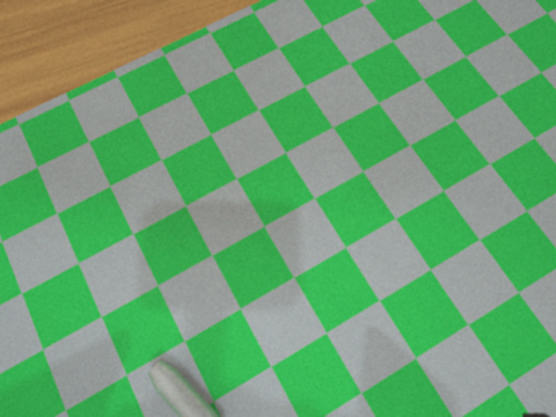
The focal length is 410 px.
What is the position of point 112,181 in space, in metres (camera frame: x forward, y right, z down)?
(0.204, -0.081, -0.013)

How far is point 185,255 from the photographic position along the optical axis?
19.2 cm

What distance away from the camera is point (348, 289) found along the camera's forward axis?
186 mm

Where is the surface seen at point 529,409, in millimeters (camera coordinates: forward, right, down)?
(171, 104, 83)

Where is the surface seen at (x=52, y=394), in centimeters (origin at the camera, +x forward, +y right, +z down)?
(17.5, -9.6, 7.9)

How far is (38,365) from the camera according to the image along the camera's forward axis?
17.9 centimetres

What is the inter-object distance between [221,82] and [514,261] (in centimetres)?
16.8

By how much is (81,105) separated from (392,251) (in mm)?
174

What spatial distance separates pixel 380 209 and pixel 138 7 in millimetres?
176

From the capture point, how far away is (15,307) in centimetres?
18.6

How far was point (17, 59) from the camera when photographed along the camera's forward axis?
0.226 metres

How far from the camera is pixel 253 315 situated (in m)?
0.184

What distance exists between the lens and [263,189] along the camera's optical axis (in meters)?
0.201

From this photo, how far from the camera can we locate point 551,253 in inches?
7.47

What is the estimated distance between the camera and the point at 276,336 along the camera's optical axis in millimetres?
181

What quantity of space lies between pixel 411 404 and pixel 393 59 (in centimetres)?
16.9

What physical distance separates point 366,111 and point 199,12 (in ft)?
0.363
